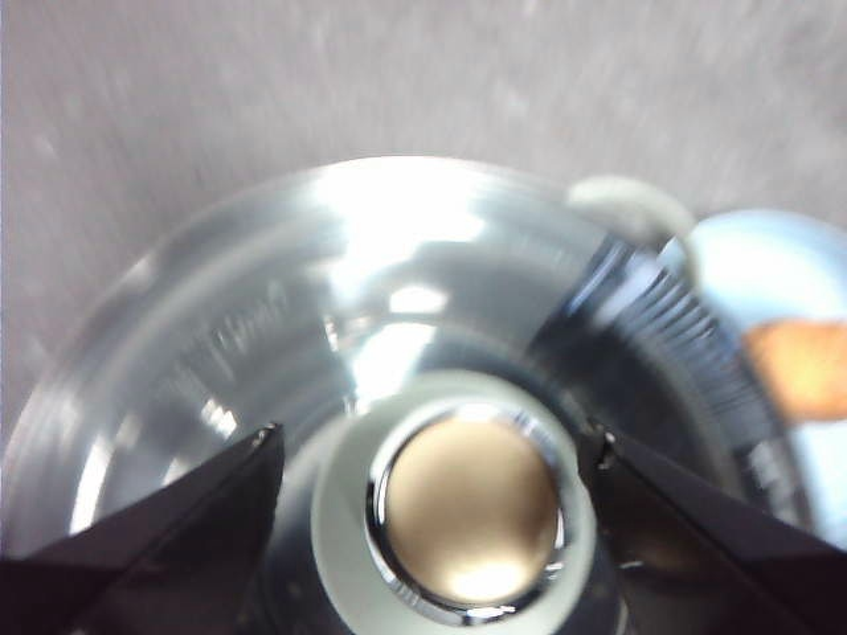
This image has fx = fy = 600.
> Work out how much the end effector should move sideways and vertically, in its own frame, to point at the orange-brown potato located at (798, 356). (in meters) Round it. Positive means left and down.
[-0.18, 0.05]
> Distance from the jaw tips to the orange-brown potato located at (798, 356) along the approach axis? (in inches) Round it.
6
